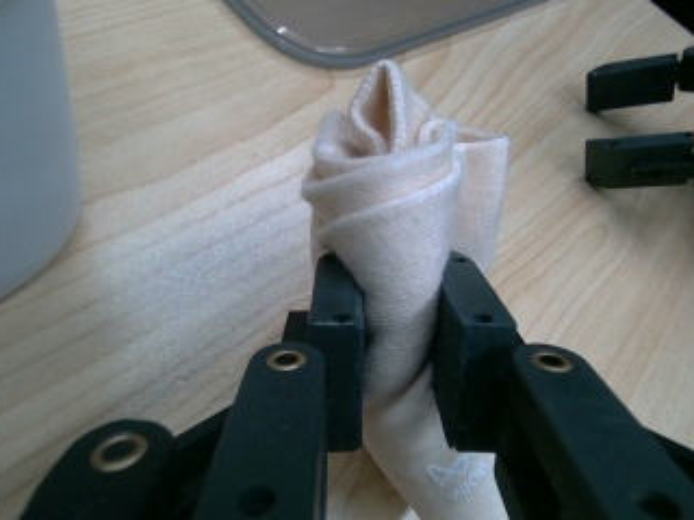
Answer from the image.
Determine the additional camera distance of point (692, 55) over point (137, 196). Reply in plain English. Along the optical axis, point (692, 55) is offset behind point (137, 196) by 3.2 in.
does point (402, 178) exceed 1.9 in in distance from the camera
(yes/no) yes
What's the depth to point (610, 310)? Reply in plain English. Measured from the camera, point (610, 310) is 7.2 in away.
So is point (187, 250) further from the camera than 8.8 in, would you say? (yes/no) no
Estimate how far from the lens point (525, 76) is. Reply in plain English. Point (525, 76) sits 9.9 in from the camera.
